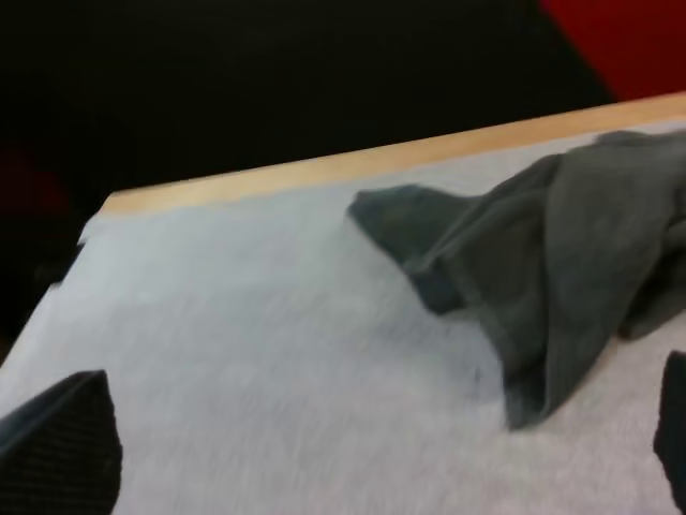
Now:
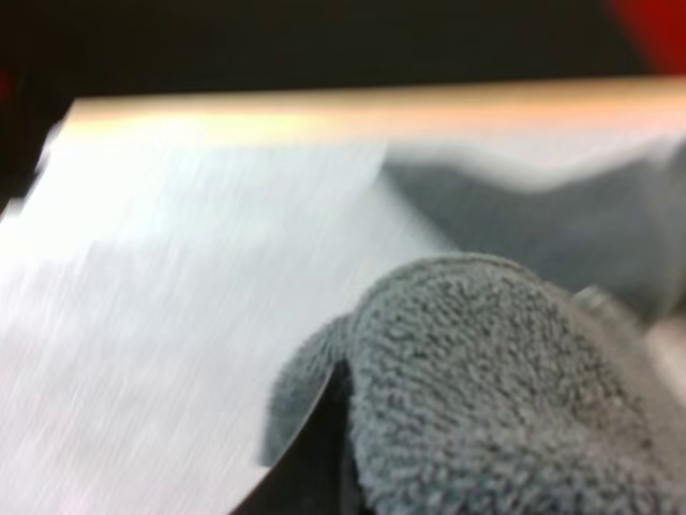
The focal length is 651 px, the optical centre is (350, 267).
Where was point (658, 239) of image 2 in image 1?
[537, 234]
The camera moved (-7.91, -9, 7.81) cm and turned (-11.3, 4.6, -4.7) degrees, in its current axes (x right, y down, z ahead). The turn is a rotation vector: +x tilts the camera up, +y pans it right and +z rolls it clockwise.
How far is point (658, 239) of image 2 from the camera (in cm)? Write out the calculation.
Match in image 1: (537, 234)
Lens distortion: small
With the camera's turn undone = (537, 234) rotated by (11.3, -4.6, 4.7) degrees = (493, 118)
Disparity in x = 493 - 658 = -165 px
Pixels from centre = 493 - 350 = 143 px
Depth = (focal length * move right - pixels from centre * move ahead) / disparity = (651 * (-7.91) - 143 * 7.81) / (-165) = (-5149.41 - 1116.83) / (-165) = -6266.24 / (-165) = 38.0 cm
